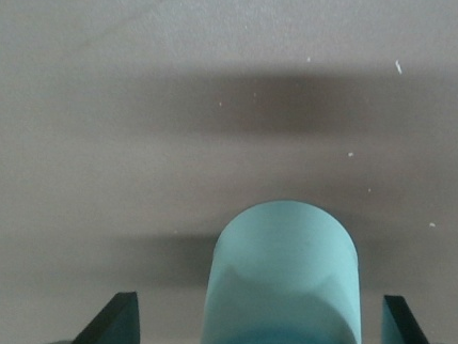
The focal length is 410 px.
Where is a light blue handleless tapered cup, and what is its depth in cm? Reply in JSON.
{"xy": [281, 334], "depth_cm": 12.5}
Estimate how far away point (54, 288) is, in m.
0.217
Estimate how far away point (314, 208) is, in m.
0.202
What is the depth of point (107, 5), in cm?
17.8
